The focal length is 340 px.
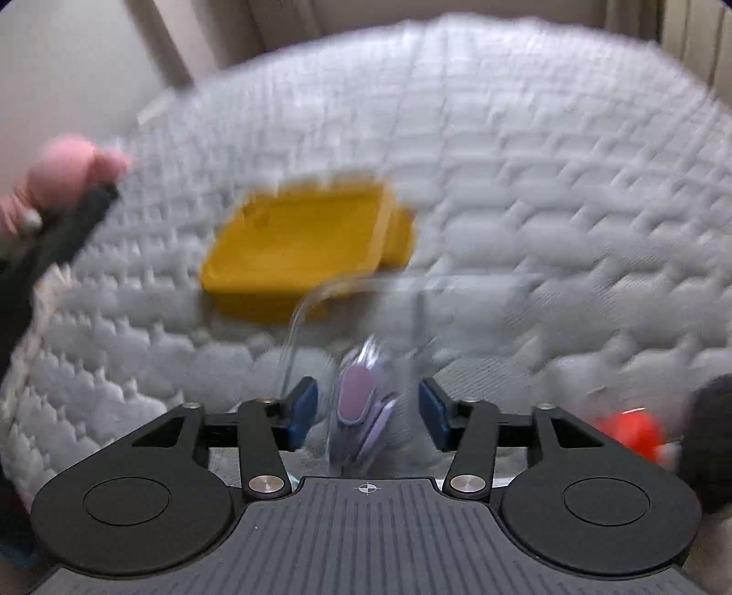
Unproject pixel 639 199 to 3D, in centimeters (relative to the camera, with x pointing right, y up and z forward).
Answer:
(30.0, 11.2, 27.4)

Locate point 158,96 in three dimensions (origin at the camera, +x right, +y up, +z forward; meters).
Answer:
(-0.912, 0.902, 1.093)

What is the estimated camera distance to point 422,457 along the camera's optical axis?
201mm

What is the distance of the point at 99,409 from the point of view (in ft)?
0.893

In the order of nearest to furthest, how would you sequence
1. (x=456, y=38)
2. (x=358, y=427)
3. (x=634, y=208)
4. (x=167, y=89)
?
(x=358, y=427)
(x=634, y=208)
(x=456, y=38)
(x=167, y=89)

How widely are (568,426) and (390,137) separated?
17.35 inches

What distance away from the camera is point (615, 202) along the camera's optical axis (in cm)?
27.9

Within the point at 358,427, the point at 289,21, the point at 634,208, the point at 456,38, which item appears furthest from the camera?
the point at 289,21

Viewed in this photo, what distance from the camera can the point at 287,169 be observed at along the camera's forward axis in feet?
1.442

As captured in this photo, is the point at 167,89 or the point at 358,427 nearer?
the point at 358,427

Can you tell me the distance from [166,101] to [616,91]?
1516 millimetres

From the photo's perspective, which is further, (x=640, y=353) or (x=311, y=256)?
(x=311, y=256)

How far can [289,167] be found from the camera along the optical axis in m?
0.441

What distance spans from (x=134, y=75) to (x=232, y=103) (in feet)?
2.515

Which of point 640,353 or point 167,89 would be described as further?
point 167,89

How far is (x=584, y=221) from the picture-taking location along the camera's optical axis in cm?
27.5

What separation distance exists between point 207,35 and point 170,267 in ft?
5.284

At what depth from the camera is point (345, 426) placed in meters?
0.143

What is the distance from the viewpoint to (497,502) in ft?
0.177

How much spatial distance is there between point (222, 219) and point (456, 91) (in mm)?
432

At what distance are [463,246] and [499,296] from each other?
0.200ft

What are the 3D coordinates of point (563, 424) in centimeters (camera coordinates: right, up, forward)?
(5.0, -3.1, 7.2)

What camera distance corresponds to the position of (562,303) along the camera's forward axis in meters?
0.237
